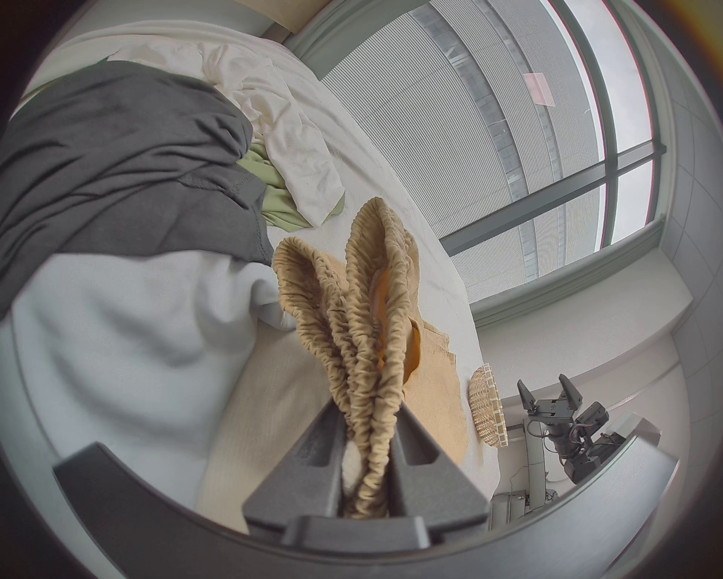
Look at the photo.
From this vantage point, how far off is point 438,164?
Roughly 39.7 in.
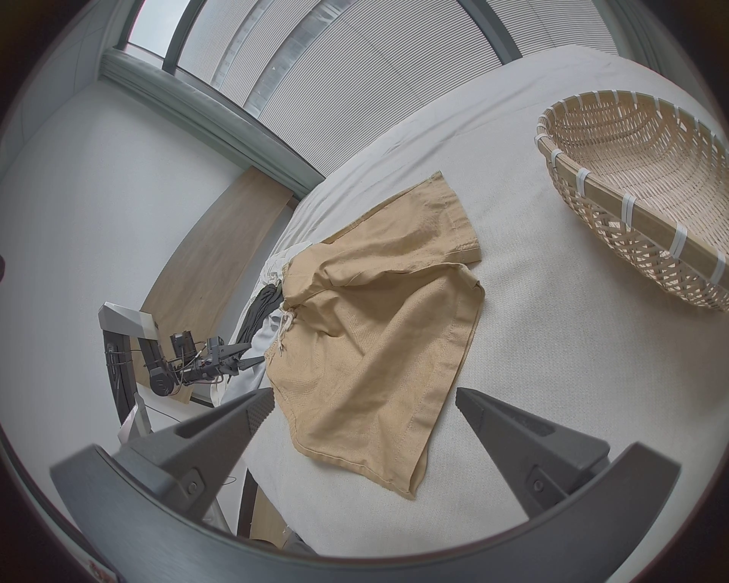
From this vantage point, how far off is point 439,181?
Roughly 12.2 in.
